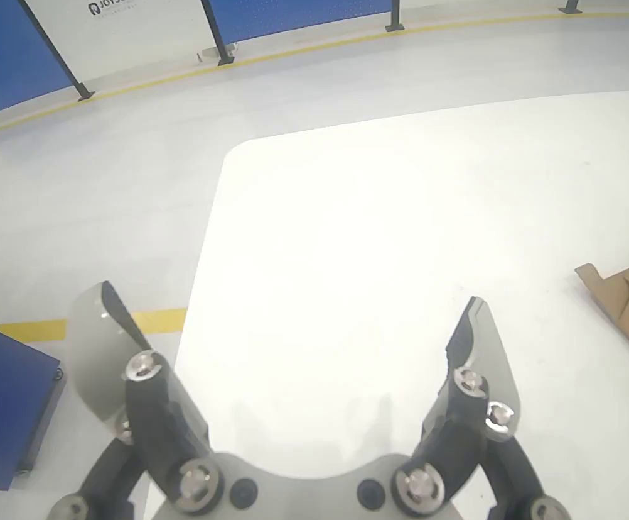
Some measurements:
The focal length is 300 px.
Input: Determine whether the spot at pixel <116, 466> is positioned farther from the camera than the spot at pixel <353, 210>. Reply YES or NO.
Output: NO
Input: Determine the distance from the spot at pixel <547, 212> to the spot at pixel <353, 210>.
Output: roughly 0.22m
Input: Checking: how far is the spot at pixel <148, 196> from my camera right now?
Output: It's roughly 2.05m from the lens.
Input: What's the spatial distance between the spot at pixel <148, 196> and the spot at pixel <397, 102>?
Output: About 1.76m, straight-line.
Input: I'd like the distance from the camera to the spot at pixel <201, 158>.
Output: The camera is 2.19m from the spot at pixel <201, 158>.
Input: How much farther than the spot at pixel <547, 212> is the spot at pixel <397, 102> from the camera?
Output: Close to 1.66m.
